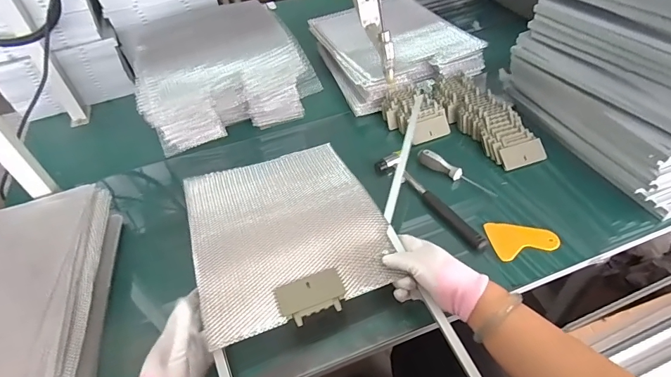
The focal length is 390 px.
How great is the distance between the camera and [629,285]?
40.77 inches

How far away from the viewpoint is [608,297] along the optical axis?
3.496ft

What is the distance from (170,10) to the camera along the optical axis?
956 mm

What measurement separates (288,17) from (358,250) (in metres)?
0.88

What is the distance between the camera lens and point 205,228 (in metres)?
0.59

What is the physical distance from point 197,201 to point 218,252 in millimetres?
121

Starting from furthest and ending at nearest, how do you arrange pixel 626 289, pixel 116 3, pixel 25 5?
pixel 626 289
pixel 116 3
pixel 25 5

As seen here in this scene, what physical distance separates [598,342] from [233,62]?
0.92m

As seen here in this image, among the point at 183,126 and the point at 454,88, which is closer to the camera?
the point at 183,126

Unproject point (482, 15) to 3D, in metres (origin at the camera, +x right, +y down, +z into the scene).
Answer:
(0.476, -0.560, 1.260)

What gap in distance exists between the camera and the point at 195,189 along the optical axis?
2.173ft

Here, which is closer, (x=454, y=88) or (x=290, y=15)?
(x=454, y=88)

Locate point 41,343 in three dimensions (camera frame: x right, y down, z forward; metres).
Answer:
(-0.352, 0.185, 0.471)

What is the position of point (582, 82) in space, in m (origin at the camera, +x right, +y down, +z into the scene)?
(0.404, -0.173, 0.636)

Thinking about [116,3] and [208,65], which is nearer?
[208,65]

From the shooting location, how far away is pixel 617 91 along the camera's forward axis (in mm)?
594

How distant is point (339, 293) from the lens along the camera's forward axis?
19.88 inches

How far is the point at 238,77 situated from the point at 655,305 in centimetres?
89.2

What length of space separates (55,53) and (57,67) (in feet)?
0.09

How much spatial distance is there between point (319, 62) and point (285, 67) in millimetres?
365

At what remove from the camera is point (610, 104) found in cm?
60.3

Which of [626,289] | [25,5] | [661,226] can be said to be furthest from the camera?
[626,289]

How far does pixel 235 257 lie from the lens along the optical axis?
55.5cm
